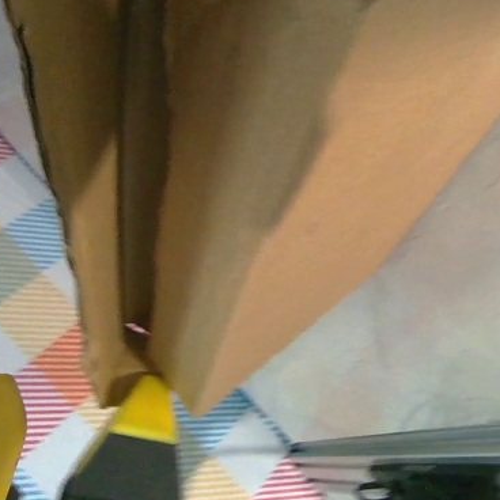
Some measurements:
Find: distance between gripper tips and the box at (257, 74). Reply in plain English.
=> 65mm, roughly.
